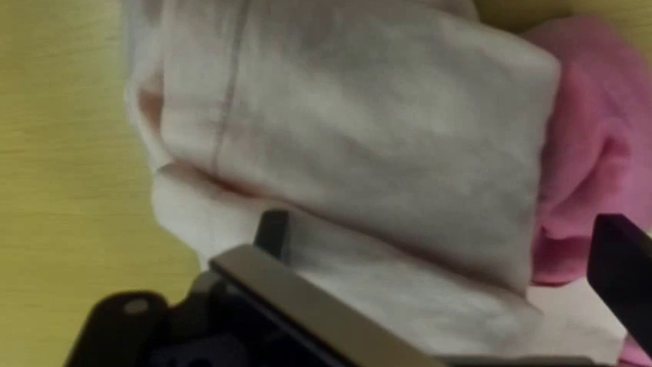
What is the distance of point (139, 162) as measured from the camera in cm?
29.9

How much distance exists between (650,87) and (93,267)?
314mm

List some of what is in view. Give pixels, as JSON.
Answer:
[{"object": "pink cloth", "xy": [610, 143]}, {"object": "peach cloth", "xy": [363, 126]}]

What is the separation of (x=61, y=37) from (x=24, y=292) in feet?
0.654

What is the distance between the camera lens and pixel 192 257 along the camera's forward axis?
1.061 ft

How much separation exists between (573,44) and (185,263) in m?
0.236

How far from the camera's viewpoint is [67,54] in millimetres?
278

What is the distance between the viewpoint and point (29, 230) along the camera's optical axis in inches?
13.96

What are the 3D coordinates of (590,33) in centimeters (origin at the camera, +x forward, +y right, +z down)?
(18.7, 8.9, -5.1)

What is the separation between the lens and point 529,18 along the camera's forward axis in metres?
0.207

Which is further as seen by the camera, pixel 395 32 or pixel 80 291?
pixel 80 291

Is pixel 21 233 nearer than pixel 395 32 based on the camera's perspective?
No

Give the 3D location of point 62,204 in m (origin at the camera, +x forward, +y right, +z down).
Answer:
(0.334, -0.154, 0.012)

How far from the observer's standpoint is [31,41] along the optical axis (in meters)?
0.280

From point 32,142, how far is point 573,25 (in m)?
0.279

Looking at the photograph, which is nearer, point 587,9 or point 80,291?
point 587,9

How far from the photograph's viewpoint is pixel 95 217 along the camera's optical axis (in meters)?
0.331

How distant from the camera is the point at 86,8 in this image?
0.260 m
